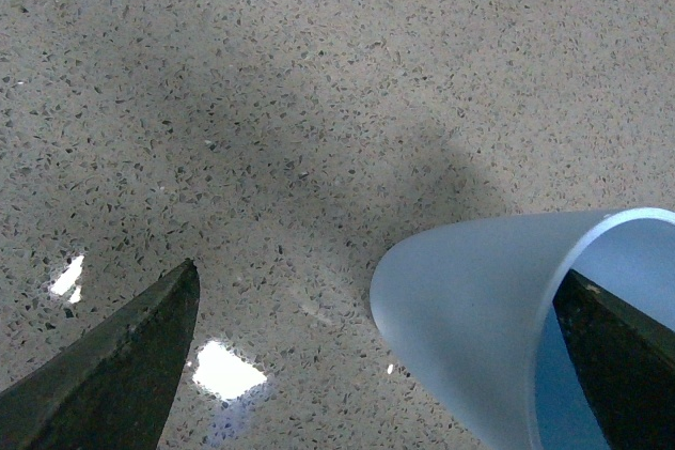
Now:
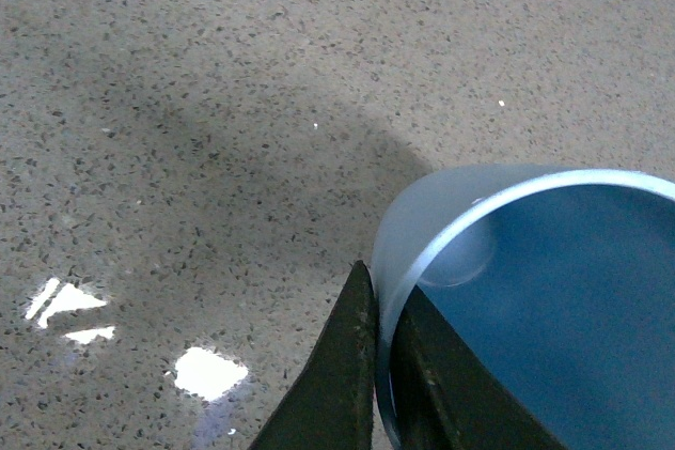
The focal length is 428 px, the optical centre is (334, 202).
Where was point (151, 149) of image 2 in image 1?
[246, 164]
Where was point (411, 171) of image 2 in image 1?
[486, 210]
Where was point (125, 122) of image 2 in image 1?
[226, 136]
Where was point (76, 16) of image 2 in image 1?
[194, 31]
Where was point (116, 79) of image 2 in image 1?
[223, 94]
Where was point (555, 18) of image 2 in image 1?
[642, 68]
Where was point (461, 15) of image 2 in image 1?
[550, 58]
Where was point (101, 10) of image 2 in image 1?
[217, 27]
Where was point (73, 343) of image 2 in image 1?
hidden
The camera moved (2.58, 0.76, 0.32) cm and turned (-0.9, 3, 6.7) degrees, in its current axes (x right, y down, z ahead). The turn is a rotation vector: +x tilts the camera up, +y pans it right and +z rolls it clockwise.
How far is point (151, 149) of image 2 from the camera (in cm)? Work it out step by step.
Same point in image 1: (246, 164)
Lens distortion: small
Without the rotation = (246, 164) rotated by (0.9, -3, -6.7) degrees = (218, 169)
Shift in x = 218 − 151 = 67 px
Pixels from centre = 218 − 334 = -116 px
Depth = (focal length × move right − pixels from centre × move ahead) ÷ shift = (428 × 2.58 − (-116) × 0.32) ÷ 67 = (1104.24 − (-37.12)) ÷ 67 = 1141.36 ÷ 67 = 17.0 cm
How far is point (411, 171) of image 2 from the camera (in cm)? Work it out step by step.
Same point in image 1: (486, 210)
Lens distortion: small
Without the rotation = (486, 210) rotated by (0.9, -3, -6.7) degrees = (461, 187)
Shift in x = 461 − 411 = 50 px
Pixels from centre = 461 − 334 = 127 px
Depth = (focal length × move right − pixels from centre × move ahead) ÷ shift = (428 × 2.58 − 127 × 0.32) ÷ 50 = (1104.24 − 40.64) ÷ 50 = 1063.6 ÷ 50 = 21.3 cm
